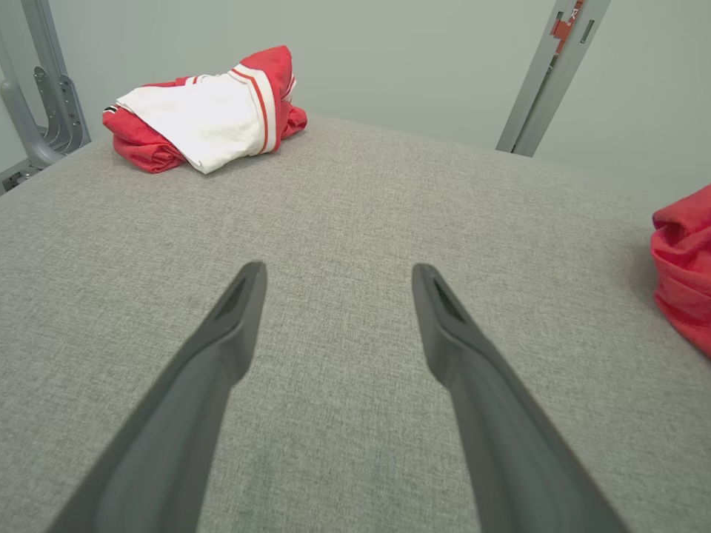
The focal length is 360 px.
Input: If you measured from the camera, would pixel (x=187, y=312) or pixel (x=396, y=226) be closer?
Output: pixel (x=187, y=312)
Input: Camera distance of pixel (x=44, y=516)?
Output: 12.8 centimeters
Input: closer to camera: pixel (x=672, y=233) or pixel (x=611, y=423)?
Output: pixel (x=611, y=423)
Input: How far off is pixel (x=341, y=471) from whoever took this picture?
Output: 15.6 centimeters
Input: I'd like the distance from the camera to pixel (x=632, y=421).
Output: 18.8 centimeters
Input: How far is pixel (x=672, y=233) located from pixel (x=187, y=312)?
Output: 31.8 centimeters
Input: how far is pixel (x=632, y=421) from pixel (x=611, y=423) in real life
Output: 1.2 centimeters
